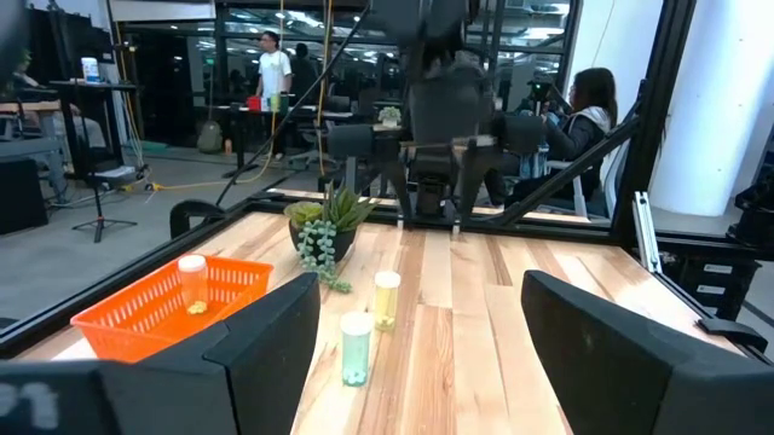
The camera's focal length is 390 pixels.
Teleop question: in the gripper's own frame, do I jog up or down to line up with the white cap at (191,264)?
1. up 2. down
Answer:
2.
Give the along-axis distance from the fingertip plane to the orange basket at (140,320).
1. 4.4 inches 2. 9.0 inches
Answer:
2.
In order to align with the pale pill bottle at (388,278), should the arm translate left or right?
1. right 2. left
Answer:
2.
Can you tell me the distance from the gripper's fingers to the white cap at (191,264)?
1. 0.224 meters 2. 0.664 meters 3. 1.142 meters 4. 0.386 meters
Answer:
4.
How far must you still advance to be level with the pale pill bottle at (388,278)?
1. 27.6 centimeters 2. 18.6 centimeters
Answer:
1.
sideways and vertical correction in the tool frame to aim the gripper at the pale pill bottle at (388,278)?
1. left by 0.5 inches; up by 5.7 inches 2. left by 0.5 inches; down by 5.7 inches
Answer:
2.
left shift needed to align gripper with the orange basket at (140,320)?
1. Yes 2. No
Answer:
1.
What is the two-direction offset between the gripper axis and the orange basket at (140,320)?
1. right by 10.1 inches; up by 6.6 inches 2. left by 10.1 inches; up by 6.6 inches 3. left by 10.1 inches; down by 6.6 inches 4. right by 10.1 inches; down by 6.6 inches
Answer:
3.
